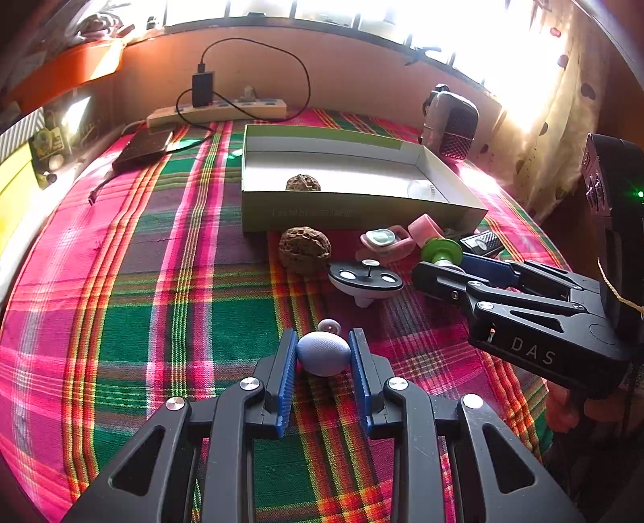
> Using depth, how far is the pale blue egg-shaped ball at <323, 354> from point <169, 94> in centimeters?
They're about 58.5 cm apart.
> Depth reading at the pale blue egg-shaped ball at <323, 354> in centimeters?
Around 10.6 cm.
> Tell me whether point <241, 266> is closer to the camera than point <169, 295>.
no
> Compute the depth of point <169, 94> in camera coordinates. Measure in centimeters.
It's 35.0 cm away.
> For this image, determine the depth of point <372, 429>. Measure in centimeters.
About 6.4 cm from the camera.
